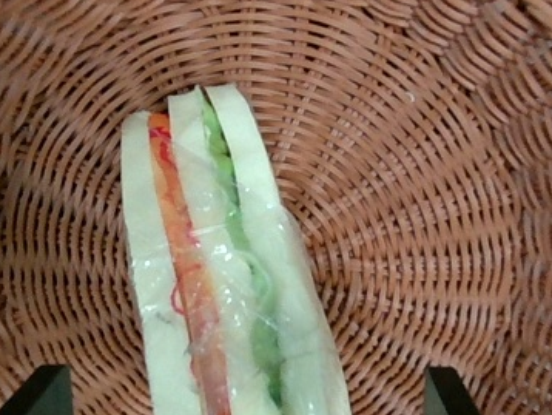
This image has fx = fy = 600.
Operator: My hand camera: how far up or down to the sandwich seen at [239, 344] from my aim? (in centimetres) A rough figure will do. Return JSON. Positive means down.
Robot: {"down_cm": -1}
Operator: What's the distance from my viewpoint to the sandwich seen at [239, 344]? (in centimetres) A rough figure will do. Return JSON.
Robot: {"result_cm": 16}
